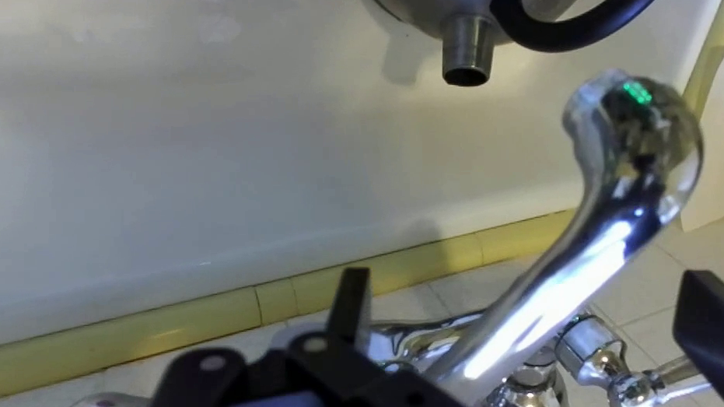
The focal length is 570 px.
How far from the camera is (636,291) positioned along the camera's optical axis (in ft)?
1.440

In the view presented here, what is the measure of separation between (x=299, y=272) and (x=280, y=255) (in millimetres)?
19

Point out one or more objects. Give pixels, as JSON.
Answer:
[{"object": "chrome faucet", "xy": [549, 290]}, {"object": "spout", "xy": [599, 243]}]

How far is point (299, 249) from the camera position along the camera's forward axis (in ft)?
1.327

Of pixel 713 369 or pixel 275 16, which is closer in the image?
pixel 713 369

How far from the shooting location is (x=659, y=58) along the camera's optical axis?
465 mm

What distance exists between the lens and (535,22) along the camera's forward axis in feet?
1.150

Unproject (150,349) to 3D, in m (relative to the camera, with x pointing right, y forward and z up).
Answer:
(-0.130, 0.364, -0.091)

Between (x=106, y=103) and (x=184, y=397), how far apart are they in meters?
0.382

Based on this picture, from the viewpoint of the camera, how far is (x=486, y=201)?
18.39 inches

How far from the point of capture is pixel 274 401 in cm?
11.2

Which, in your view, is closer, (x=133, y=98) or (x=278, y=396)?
(x=278, y=396)

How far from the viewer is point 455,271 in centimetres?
44.7

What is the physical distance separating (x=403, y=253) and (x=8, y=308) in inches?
9.76

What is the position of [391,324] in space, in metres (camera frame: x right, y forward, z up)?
(0.014, 0.260, -0.056)

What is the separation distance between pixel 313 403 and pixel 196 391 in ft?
0.075

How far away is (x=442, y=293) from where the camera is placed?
16.84 inches

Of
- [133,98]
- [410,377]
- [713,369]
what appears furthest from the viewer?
[133,98]
